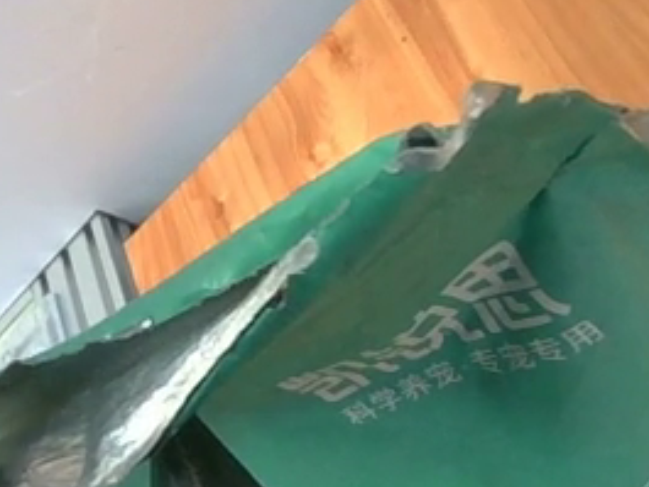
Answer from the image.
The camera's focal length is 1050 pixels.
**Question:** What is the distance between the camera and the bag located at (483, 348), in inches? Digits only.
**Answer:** 6

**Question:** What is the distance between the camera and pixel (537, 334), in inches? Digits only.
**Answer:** 6

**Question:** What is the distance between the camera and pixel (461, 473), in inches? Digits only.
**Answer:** 7

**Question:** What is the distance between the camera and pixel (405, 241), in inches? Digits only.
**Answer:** 5

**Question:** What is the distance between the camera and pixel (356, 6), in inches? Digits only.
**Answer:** 25

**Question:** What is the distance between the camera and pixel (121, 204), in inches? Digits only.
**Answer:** 29

